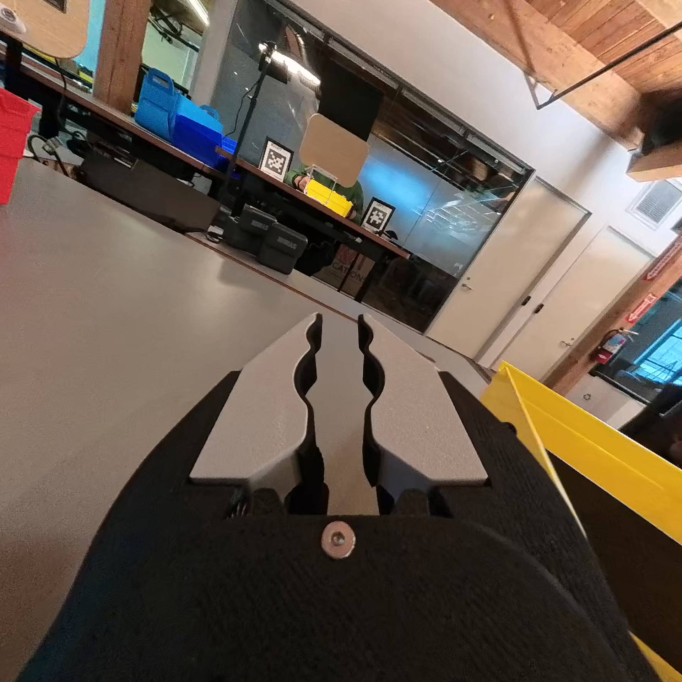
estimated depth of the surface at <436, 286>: 410.0 cm
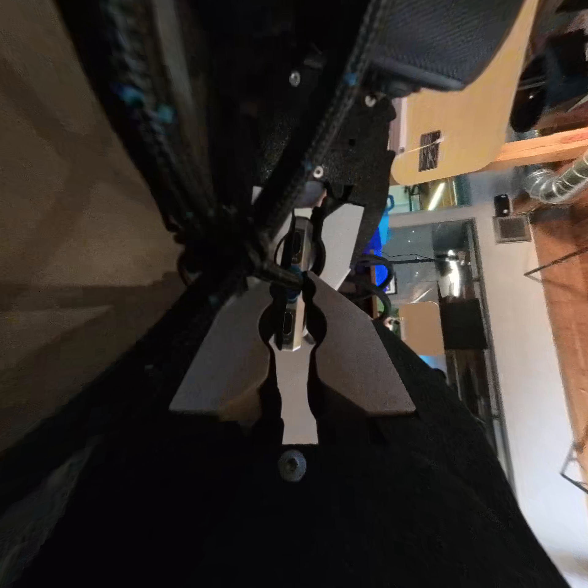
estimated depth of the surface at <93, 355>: 7.6 cm
